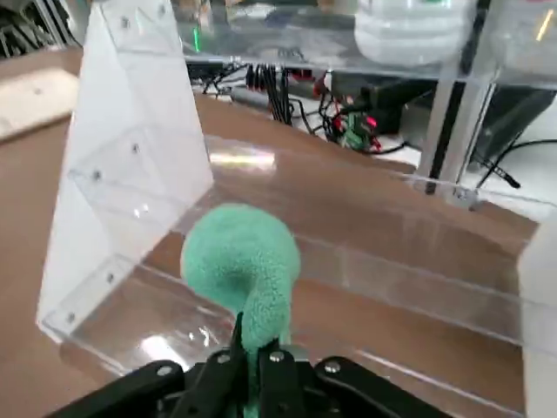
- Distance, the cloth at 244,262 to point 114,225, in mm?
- approx. 209 mm
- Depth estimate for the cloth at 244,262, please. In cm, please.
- approx. 14.2 cm
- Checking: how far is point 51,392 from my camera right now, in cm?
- approx. 25.5 cm
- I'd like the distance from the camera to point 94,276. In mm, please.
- approx. 297 mm
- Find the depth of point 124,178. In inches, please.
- approx. 11.7 in
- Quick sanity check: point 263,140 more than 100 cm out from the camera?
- nope
